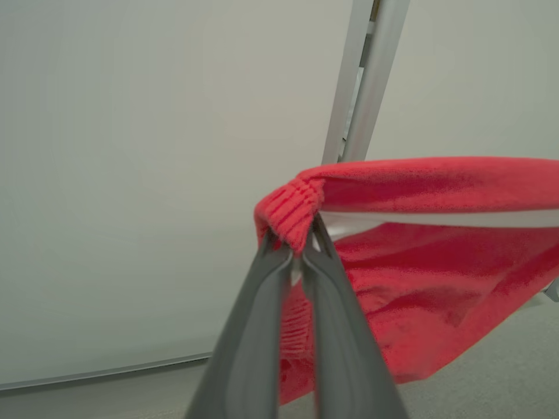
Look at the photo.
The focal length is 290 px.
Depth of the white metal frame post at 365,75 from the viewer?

40.3 cm

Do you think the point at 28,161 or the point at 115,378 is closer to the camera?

the point at 28,161

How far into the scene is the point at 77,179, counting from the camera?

39.6 cm

